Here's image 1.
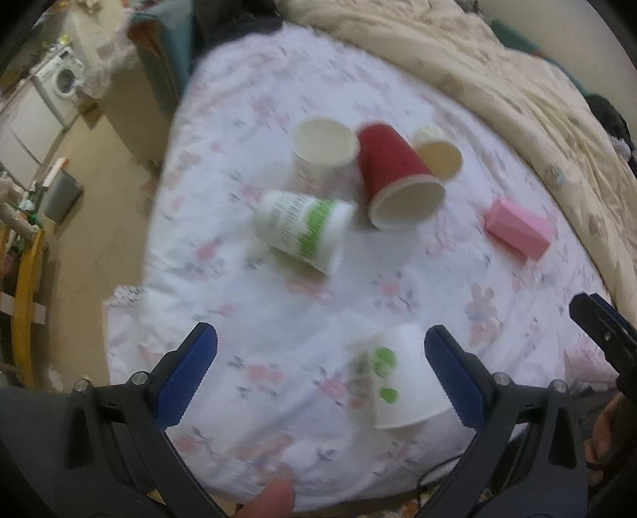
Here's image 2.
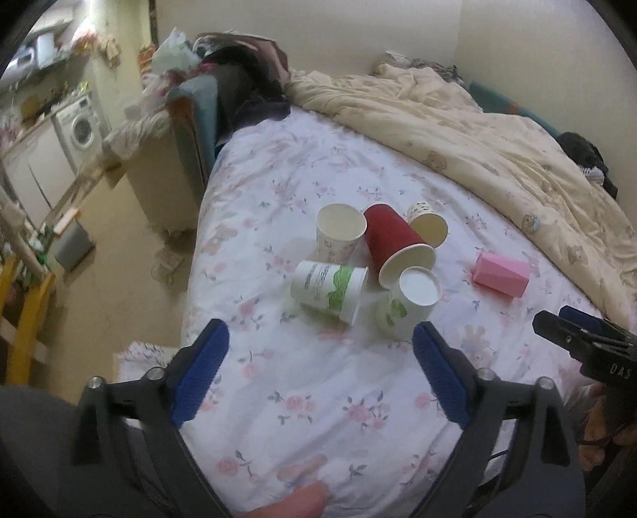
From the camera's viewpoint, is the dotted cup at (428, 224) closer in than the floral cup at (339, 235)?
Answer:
no
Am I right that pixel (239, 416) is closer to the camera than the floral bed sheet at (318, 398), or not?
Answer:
yes
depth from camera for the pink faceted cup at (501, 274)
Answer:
31.8 cm
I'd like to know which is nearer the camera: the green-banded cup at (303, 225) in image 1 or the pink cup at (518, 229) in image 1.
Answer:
the green-banded cup
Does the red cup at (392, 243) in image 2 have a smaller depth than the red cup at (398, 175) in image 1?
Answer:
no
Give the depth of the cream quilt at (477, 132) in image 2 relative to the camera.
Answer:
70.4 cm
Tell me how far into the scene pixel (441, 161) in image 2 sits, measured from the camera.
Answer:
53.3 cm
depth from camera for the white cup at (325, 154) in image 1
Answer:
22.5 cm
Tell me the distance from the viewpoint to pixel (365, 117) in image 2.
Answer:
64.6 cm
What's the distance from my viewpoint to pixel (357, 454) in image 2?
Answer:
18.9 cm
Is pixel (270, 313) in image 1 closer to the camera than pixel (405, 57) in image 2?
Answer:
yes
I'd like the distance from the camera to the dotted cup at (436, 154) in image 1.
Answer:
26.8 cm
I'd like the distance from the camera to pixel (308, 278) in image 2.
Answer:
28.5 cm
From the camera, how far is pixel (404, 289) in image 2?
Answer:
25.3 cm
